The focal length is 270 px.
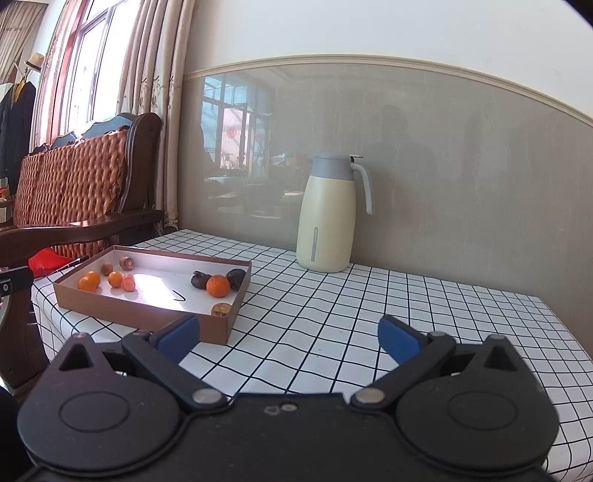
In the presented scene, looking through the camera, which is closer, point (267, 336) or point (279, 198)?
point (267, 336)

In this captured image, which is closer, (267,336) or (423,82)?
(267,336)

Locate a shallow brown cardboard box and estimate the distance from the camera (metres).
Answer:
(148, 315), 0.342 metres

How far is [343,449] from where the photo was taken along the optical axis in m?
0.04

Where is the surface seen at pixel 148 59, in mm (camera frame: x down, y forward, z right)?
(-706, 731, -521)

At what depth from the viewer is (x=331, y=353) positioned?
35.7 cm

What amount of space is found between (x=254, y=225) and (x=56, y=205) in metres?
0.97

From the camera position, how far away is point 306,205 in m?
0.62

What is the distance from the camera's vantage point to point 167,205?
0.88m

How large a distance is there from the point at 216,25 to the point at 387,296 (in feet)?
3.35

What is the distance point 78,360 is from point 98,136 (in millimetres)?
1094

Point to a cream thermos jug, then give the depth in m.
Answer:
[328,214], 0.596 m

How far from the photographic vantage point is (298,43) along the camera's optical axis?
0.64 metres

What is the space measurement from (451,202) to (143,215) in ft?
2.90

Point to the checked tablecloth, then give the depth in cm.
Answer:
(370, 315), 46.3 cm

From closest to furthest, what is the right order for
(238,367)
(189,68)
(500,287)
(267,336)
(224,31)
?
(238,367), (267,336), (500,287), (224,31), (189,68)

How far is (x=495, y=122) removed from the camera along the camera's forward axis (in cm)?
50.2

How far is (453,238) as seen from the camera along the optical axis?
0.62 metres

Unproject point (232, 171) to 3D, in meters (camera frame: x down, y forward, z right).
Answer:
(-0.246, 0.812, -0.176)

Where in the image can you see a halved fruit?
(221, 309)

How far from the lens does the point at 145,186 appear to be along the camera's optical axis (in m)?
0.82
